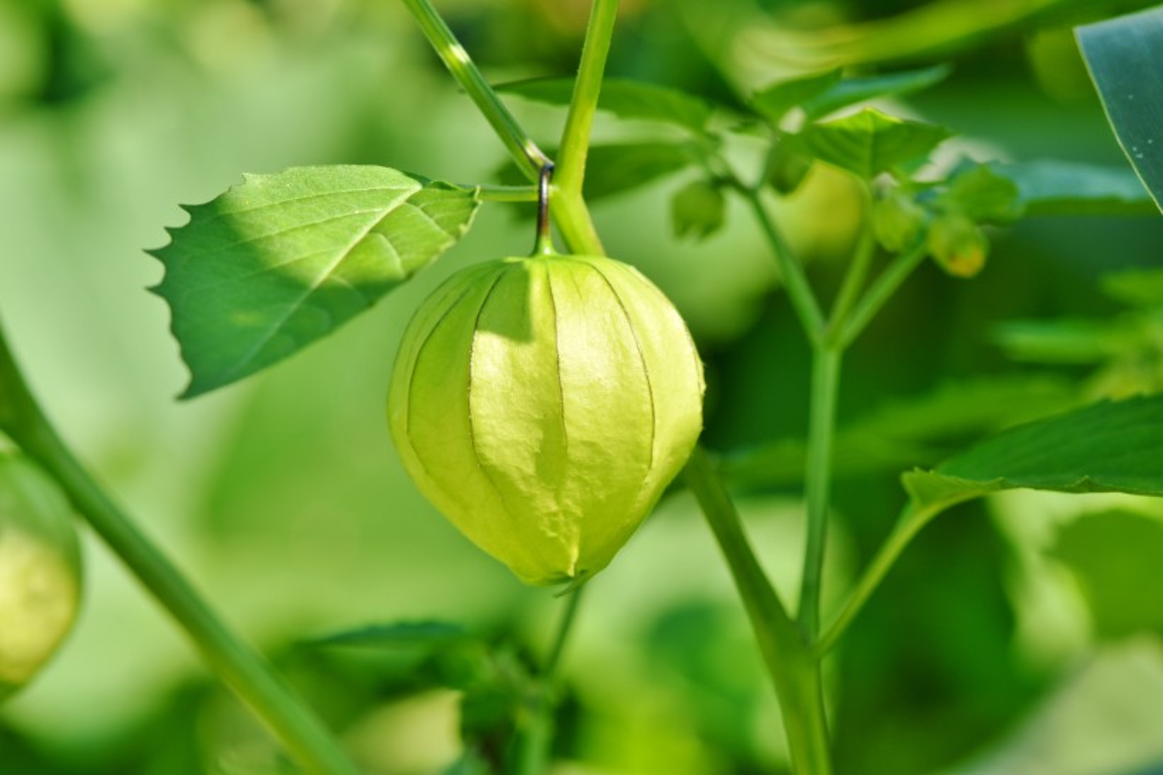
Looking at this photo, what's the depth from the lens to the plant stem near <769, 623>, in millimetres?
286 mm
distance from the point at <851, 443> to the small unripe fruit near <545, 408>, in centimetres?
10.3 cm
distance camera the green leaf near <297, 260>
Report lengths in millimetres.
237 mm
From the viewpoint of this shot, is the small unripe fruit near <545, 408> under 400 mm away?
yes
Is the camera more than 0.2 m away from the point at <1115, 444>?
yes
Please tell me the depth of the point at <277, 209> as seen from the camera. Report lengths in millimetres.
244 mm
